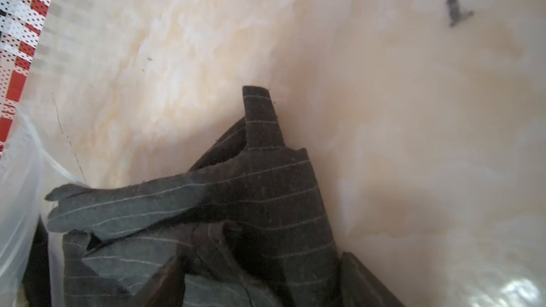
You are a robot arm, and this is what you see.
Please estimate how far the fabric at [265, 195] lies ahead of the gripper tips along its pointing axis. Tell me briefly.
0.011 m.
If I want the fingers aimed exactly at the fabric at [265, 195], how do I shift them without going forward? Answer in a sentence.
Slide 0.003 m right and 0.032 m up.
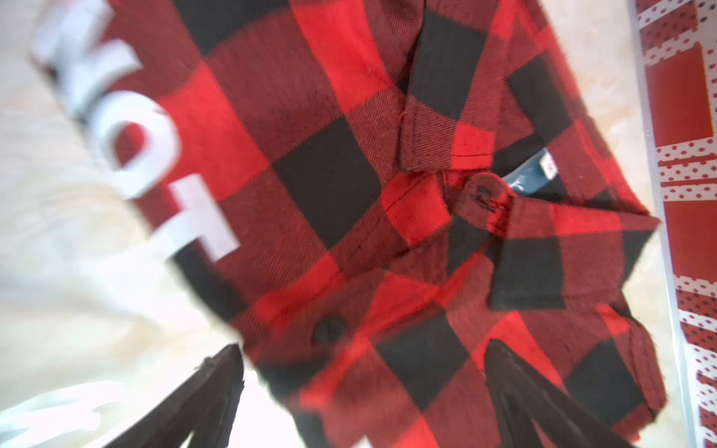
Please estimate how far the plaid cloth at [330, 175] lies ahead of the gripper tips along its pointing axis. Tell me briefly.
0.044 m.
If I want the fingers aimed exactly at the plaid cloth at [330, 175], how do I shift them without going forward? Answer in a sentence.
Slide 0.014 m left and 0.055 m up.
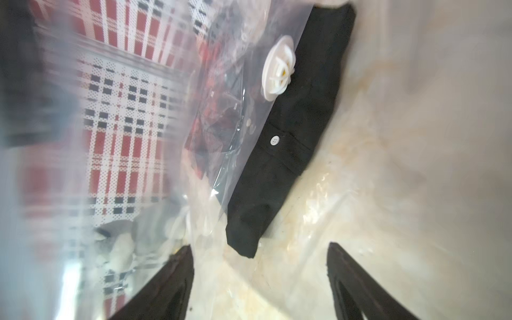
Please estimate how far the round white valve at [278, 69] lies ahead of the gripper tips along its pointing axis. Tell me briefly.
0.116 m.
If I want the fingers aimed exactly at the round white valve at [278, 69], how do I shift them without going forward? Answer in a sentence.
Slide 0.017 m right and 0.082 m up.
